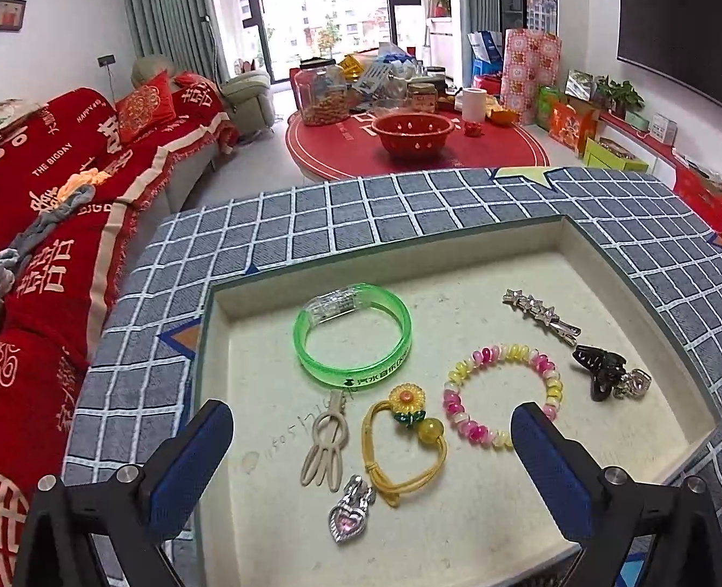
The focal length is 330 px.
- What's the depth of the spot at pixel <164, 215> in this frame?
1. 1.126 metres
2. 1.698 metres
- 1. 1.126 metres
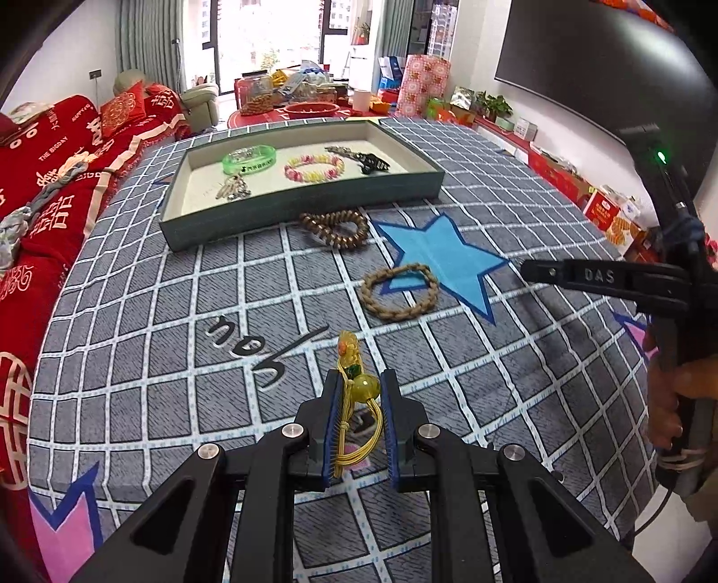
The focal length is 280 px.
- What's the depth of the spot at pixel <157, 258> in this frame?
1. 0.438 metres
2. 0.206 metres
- 2. 0.206 metres
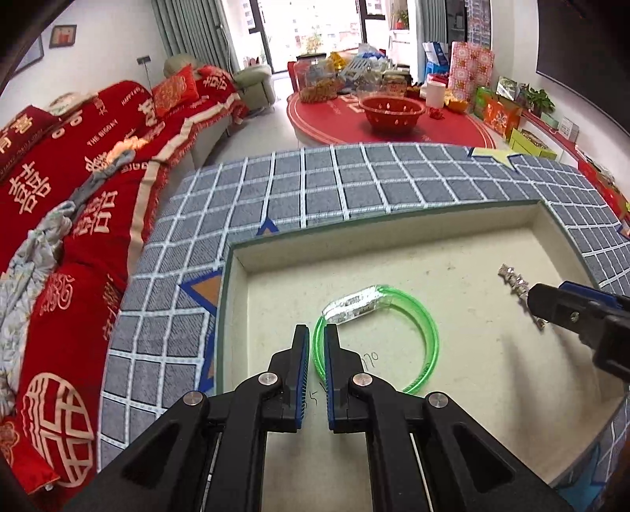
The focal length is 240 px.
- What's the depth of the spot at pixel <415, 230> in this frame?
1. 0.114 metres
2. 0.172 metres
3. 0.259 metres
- 2. 0.172 metres
